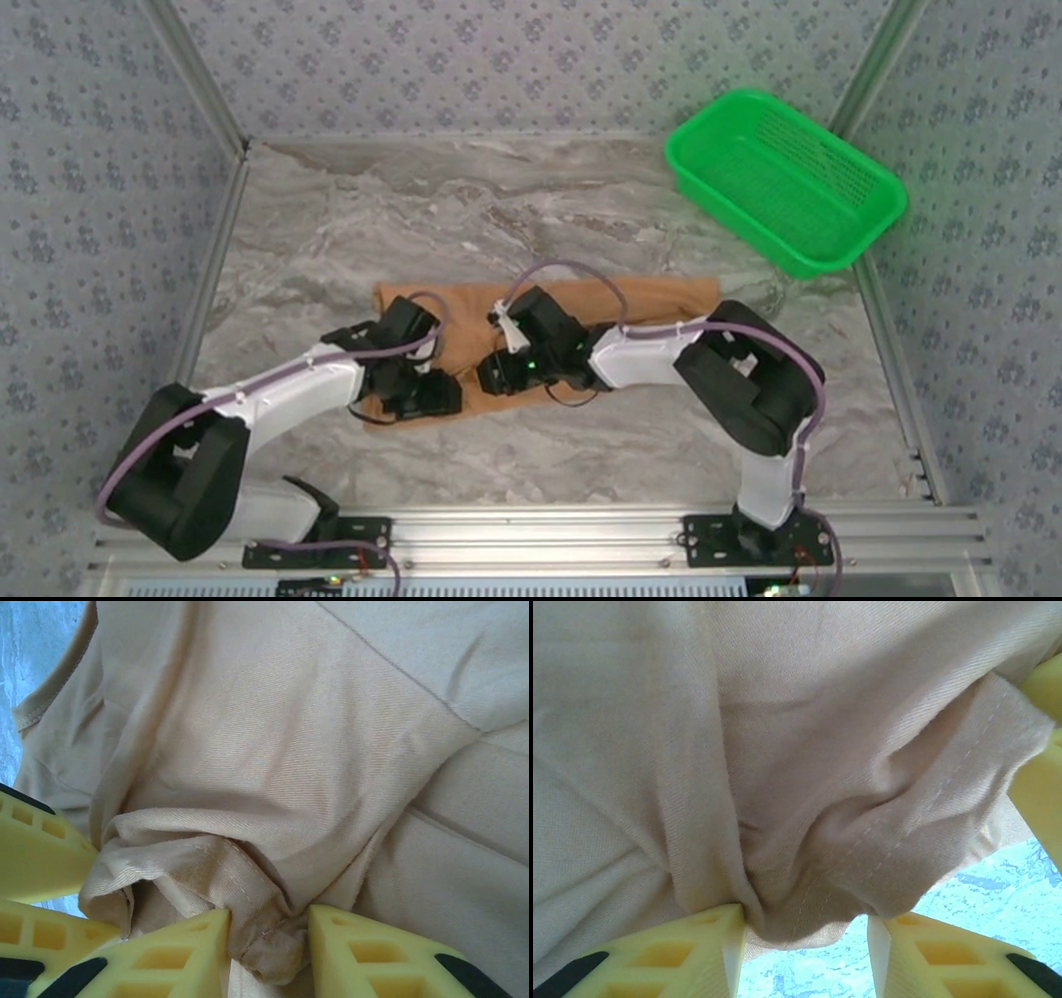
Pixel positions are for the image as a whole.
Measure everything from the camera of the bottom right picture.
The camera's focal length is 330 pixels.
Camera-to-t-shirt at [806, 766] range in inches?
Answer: 3.2 inches
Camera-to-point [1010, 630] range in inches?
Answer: 2.8 inches
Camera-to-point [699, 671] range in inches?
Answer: 2.6 inches
